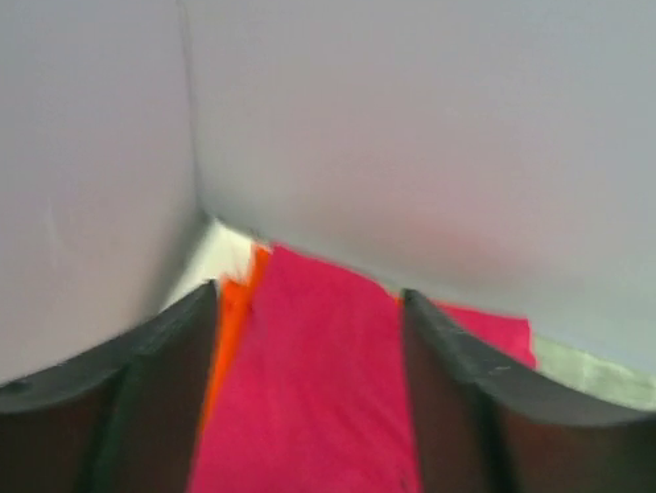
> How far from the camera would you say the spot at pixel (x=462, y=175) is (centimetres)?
35.8 cm.
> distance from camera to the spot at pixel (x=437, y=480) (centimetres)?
9.9 cm.
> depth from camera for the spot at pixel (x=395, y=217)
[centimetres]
42.2 cm.
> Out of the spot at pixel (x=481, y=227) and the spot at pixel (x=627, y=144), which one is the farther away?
The spot at pixel (x=481, y=227).
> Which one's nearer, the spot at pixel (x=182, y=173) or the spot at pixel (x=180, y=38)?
The spot at pixel (x=180, y=38).
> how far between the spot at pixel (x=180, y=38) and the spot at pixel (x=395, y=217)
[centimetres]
20.8 cm.
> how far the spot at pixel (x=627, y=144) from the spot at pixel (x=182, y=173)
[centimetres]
32.1 cm.
